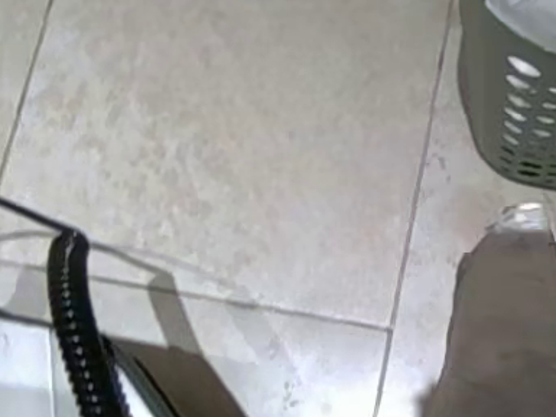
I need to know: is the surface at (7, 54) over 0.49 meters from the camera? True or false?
true

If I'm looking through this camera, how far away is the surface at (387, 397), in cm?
74.8 centimeters

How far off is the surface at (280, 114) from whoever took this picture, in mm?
820 millimeters

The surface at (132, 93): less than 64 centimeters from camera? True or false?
false

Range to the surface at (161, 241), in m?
0.806 meters

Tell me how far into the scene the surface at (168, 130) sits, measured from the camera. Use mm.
829 millimeters

